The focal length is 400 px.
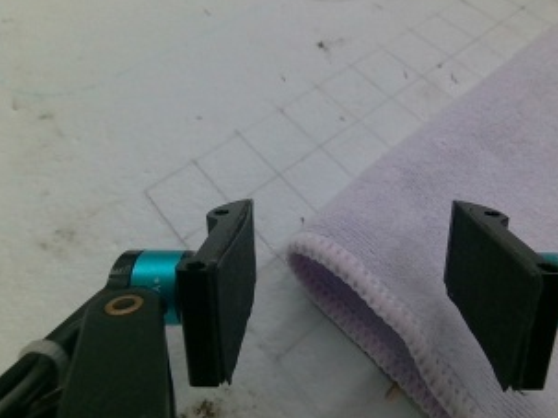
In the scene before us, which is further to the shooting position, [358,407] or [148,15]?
[148,15]

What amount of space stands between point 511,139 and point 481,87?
2.8 centimetres

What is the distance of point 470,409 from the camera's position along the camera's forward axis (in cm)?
7.9

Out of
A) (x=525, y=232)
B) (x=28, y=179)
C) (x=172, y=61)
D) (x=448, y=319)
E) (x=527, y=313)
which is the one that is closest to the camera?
(x=527, y=313)

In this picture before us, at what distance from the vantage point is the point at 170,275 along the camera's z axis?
0.08 meters

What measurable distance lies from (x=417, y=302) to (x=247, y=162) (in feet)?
0.26

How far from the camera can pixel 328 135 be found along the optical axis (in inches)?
5.92

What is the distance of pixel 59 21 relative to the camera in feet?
0.61

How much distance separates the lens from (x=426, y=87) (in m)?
0.16

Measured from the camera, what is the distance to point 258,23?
0.607 feet

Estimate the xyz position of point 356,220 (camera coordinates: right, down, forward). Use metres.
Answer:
(0.021, 0.003, 0.106)

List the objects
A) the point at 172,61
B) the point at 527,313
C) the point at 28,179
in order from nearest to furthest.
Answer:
the point at 527,313 → the point at 28,179 → the point at 172,61

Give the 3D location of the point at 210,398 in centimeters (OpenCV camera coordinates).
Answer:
(-1.8, 5.0, 10.6)

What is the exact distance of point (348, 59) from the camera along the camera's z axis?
0.17m

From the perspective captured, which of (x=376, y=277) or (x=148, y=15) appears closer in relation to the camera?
(x=376, y=277)

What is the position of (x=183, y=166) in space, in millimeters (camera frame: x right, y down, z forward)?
(-33, -15, 144)

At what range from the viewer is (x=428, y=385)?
83 millimetres

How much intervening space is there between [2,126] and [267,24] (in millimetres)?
114

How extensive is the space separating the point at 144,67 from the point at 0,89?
5.5 centimetres

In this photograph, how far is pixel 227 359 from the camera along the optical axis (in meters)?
0.08

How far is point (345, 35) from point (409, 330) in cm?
14.2

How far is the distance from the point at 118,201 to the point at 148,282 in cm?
6.9

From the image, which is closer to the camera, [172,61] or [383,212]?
[383,212]
